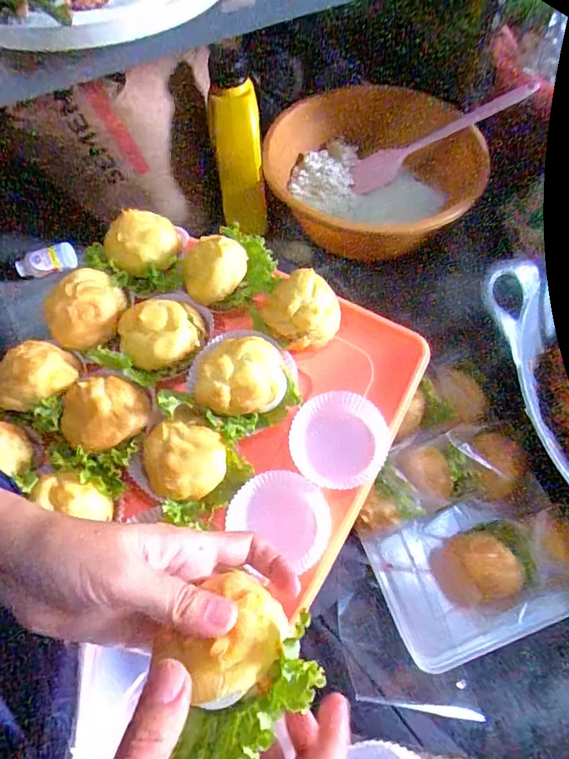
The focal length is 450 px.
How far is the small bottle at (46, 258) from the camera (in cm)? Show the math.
Endpoints: (15, 269), (77, 254)
True size ≈ 8.8 cm
Size in pixels = √((77 - 15)² + (269 - 254)²) = 64 px
Depth = focal length · true size / size in pixels = 450 · 8.8 / 64 = 61.9 cm
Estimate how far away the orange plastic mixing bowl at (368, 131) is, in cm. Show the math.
Endpoints: (263, 172), (490, 172)
True size ≈ 31.9 cm
Size in pixels = 490 - 263 = 227 px
Depth = focal length · true size / size in pixels = 450 · 31.9 / 227 = 63.2 cm
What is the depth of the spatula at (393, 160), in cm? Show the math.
Endpoints: (352, 176), (538, 90)
True size ≈ 28.8 cm
Size in pixels = √((538 - 352)² + (176 - 90)²) = 205 px
Depth = focal length · true size / size in pixels = 450 · 28.8 / 205 = 63.2 cm
